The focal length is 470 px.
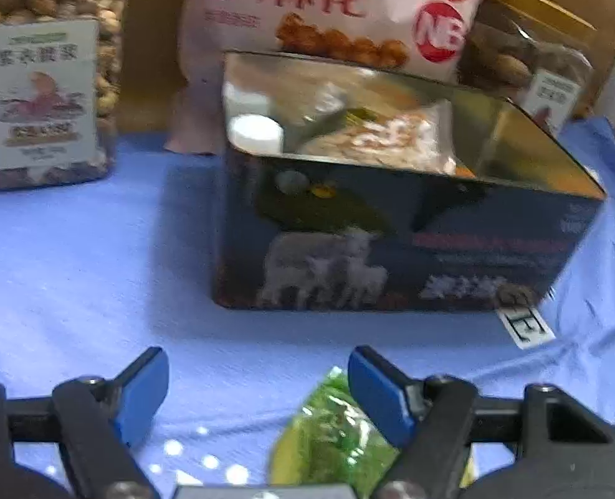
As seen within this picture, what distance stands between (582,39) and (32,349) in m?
0.418

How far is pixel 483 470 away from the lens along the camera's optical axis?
173 millimetres

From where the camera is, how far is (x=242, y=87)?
0.264 meters

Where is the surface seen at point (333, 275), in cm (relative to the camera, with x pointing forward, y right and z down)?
(21.1, 1.2, 1.2)

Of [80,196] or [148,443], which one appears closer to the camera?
[148,443]

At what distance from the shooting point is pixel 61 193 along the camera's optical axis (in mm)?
248

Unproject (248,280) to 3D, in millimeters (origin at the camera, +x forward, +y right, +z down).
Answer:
(205, -26, 14)

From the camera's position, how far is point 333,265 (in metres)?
0.207

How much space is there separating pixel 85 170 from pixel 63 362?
0.136m

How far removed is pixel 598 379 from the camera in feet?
0.744

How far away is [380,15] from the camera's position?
10.27 inches

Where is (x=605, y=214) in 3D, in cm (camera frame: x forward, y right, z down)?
(35.7, 27.2, -3.1)

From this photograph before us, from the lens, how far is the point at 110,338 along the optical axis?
0.184 m

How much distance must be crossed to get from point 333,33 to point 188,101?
0.111 meters

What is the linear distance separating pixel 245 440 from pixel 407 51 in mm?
247

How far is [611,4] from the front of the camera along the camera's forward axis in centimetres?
39.1

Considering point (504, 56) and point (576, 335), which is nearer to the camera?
point (576, 335)

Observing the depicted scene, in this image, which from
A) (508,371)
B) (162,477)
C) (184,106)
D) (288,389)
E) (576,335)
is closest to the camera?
(162,477)

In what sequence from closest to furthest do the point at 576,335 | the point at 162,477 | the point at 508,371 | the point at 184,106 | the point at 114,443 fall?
the point at 114,443 → the point at 162,477 → the point at 508,371 → the point at 576,335 → the point at 184,106

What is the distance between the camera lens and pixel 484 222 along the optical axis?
20.5cm

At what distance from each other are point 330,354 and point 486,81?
0.258 metres

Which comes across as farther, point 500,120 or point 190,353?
point 500,120

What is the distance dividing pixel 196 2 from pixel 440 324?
0.240 m
